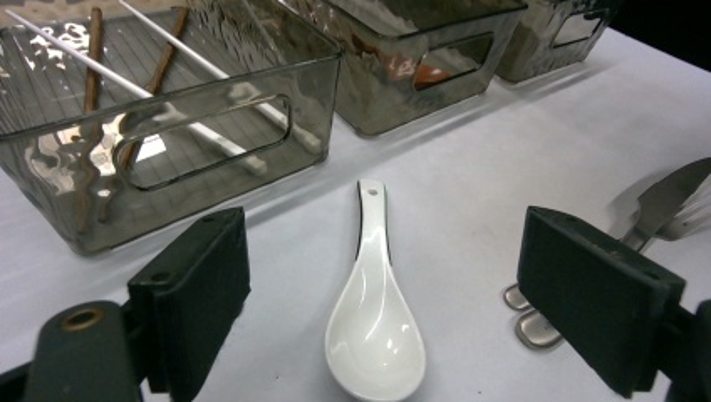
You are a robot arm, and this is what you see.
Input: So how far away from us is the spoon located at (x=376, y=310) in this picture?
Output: ~16.5 centimetres.
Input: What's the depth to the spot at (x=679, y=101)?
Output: ~37.8 centimetres.
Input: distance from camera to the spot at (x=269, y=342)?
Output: ~16.2 centimetres.
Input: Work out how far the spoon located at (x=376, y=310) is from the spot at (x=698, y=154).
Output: ~33.7 centimetres.
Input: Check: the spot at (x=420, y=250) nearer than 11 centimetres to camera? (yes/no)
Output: No.
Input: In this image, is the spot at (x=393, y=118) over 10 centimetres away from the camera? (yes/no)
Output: Yes.
